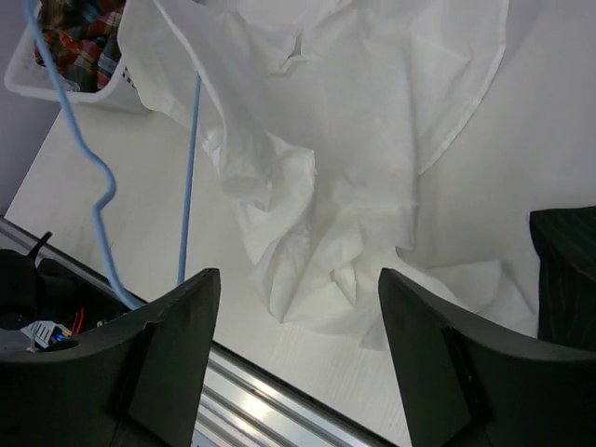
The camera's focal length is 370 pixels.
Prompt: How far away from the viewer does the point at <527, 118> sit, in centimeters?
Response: 39.7

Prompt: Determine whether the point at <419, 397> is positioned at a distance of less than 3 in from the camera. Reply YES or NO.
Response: NO

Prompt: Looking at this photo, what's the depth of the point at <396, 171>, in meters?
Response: 0.390

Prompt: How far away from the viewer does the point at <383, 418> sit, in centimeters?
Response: 37.0

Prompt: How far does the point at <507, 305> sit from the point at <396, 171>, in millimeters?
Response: 174

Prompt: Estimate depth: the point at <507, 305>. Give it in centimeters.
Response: 35.6

